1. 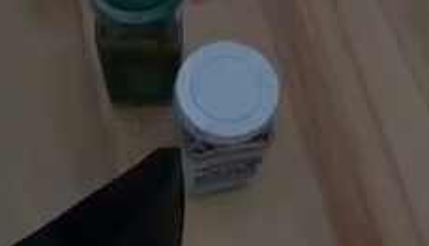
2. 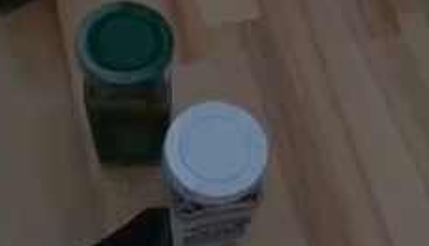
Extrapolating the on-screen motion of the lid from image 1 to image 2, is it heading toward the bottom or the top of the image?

the bottom

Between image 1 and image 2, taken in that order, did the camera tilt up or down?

up

